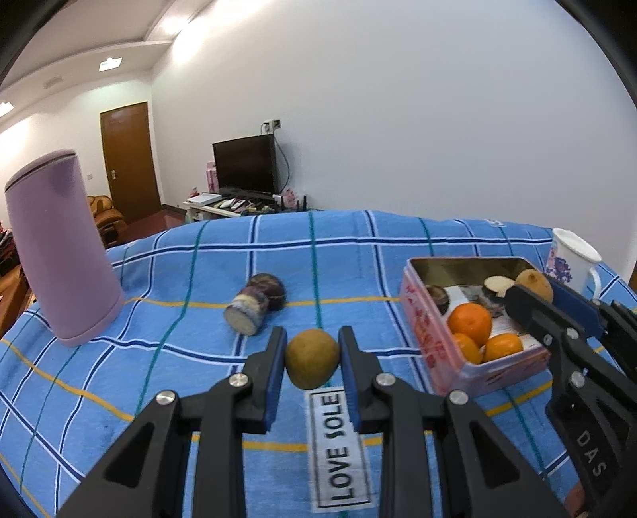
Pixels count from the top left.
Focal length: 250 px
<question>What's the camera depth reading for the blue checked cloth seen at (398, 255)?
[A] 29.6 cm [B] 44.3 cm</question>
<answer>A</answer>
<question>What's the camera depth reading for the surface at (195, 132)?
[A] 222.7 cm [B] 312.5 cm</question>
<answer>A</answer>
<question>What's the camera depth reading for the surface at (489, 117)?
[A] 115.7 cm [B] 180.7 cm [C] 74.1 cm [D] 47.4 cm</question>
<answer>C</answer>
